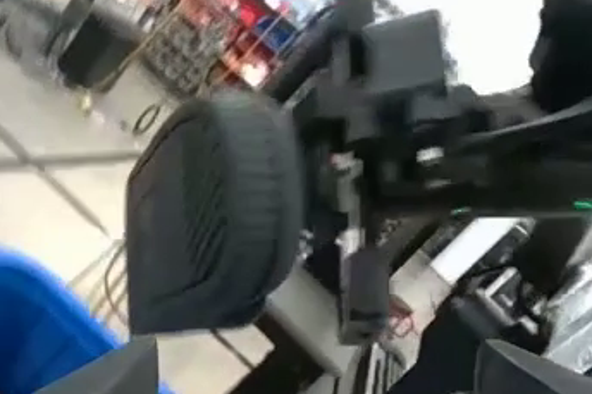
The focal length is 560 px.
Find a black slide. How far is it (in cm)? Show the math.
Position in the image: (214, 209)
Endpoints: (208, 96), (218, 328)
Apparent size = sqrt((218 - 208)^2 + (328 - 96)^2) = 232 px
True size ≈ 8.4 cm
Distance from the camera = focal length * true size / apparent size = 560 * 8.4 / 232 = 20.3 cm
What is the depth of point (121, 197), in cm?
332.5
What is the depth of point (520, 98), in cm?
25.2
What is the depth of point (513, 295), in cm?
47.6
